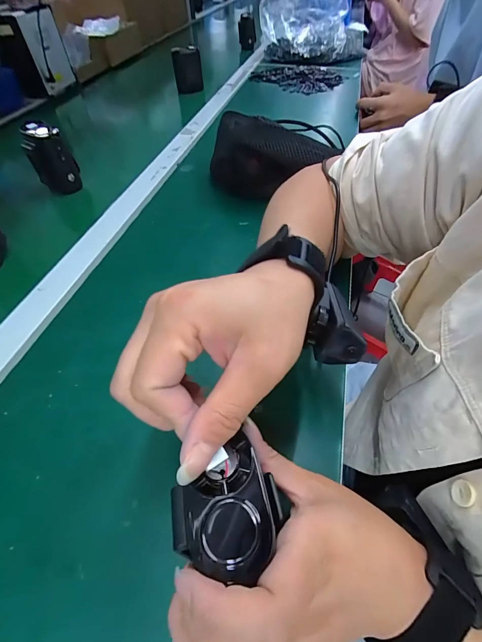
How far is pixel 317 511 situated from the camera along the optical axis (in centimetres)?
15.2

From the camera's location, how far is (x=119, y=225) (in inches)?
17.27

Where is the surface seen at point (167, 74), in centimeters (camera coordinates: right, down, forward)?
(-24.1, -81.6, 108.9)

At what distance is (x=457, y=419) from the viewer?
0.621ft

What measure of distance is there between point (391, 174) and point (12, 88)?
88.3 cm

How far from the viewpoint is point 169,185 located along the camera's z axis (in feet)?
1.696

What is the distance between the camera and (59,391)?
10.90 inches

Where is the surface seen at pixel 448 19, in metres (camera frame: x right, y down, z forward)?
(0.438, -0.634, 0.675)

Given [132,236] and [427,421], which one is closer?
[427,421]

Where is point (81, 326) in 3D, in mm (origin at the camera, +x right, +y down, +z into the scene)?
(-162, 7, 330)

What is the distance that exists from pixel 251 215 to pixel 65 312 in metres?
0.262

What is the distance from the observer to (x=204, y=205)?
18.92 inches

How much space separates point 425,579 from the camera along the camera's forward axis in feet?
0.527

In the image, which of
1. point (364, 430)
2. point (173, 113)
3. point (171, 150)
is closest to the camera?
point (364, 430)

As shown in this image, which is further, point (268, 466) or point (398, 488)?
point (398, 488)

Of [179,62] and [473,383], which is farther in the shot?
[179,62]

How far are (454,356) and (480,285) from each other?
4.7cm

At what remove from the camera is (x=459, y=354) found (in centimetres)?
18.5

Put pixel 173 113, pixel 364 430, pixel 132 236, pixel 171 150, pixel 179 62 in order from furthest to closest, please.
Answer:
pixel 173 113 → pixel 179 62 → pixel 171 150 → pixel 132 236 → pixel 364 430

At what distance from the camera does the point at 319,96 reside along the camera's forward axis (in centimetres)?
81.0

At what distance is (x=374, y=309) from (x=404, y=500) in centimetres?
108.5

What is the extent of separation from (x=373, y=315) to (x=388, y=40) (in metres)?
1.159

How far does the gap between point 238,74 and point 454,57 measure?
0.534 m
